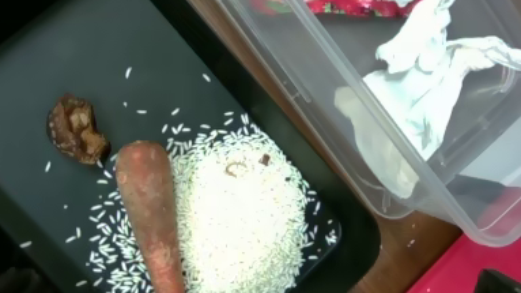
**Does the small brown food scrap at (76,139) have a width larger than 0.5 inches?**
Yes

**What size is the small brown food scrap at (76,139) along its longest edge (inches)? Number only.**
1.6

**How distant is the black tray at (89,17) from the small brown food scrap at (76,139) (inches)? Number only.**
3.3

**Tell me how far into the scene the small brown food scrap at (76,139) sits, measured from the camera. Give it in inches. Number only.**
10.3

